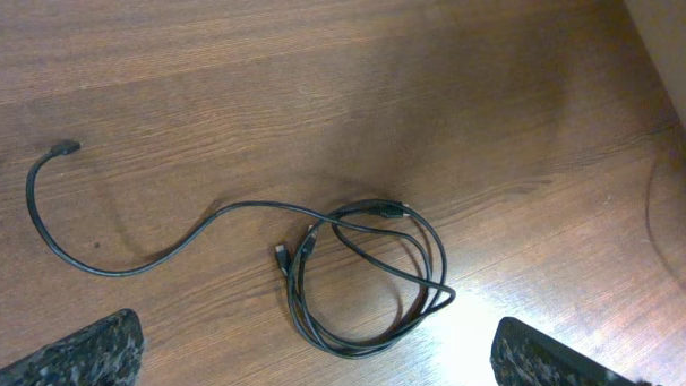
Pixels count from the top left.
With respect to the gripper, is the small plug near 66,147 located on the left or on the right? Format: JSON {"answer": "left"}
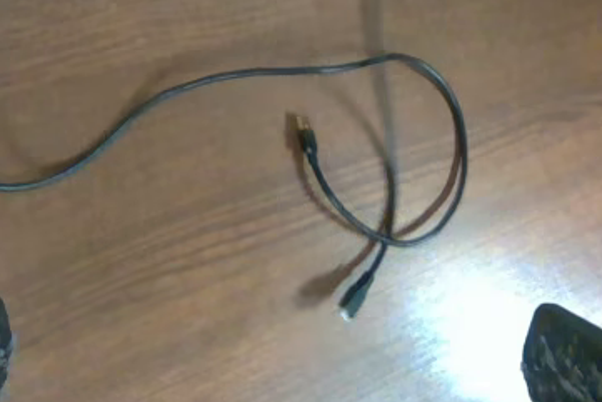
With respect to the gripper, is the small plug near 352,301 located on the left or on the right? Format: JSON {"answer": "right"}
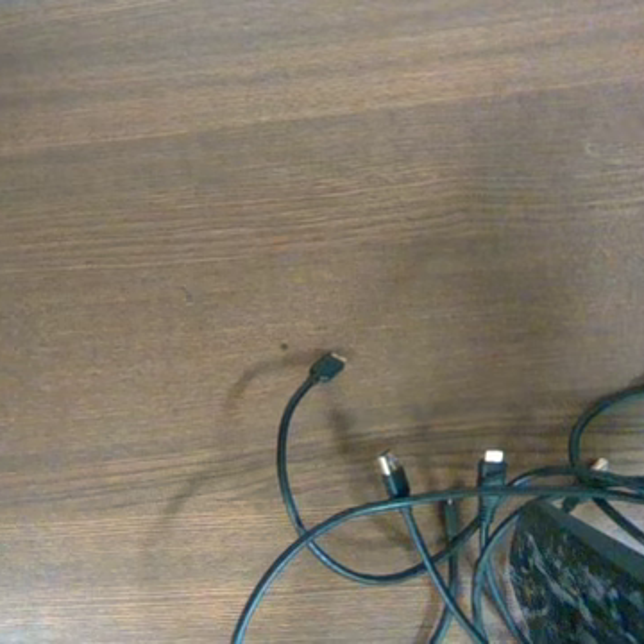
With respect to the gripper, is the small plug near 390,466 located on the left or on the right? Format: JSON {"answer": "right"}
